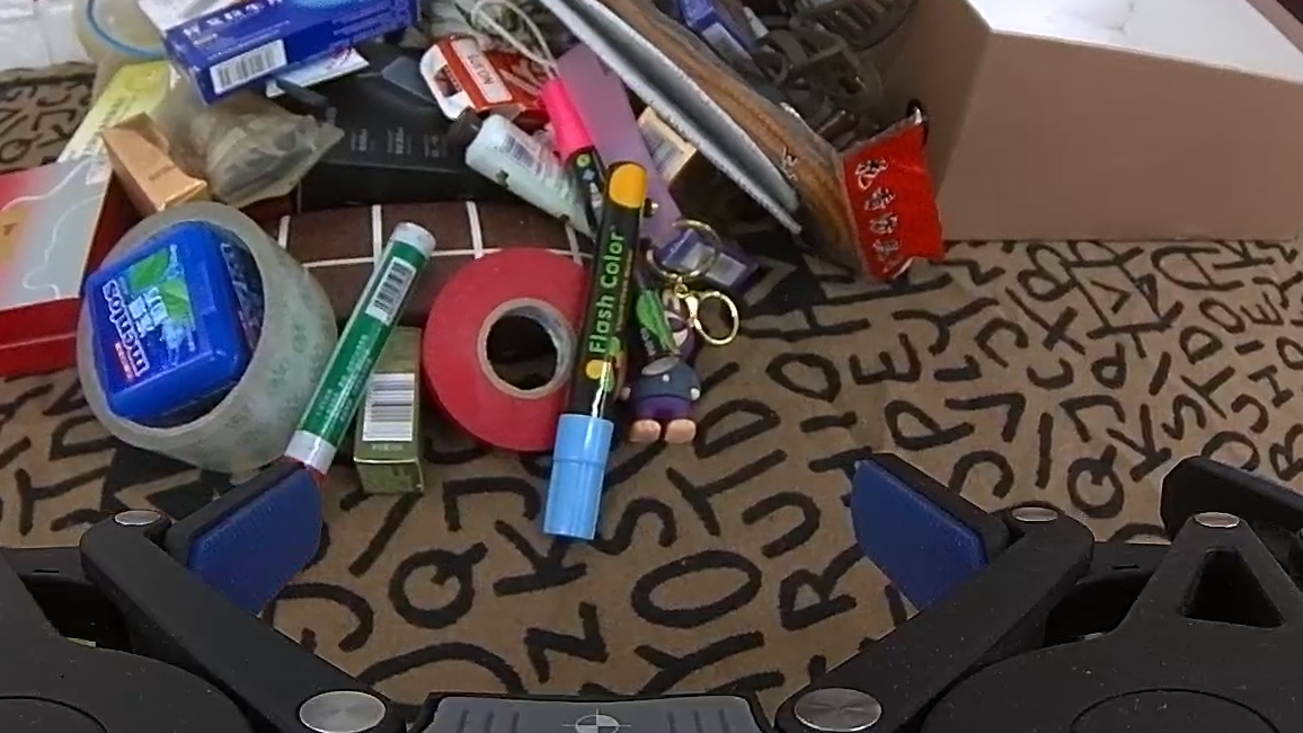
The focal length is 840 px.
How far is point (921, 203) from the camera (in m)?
0.32
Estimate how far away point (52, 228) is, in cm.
31.9
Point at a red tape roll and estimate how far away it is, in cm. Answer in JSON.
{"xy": [540, 285], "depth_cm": 30.8}
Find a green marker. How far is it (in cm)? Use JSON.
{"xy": [408, 249], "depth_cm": 30.8}
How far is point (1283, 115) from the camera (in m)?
0.34
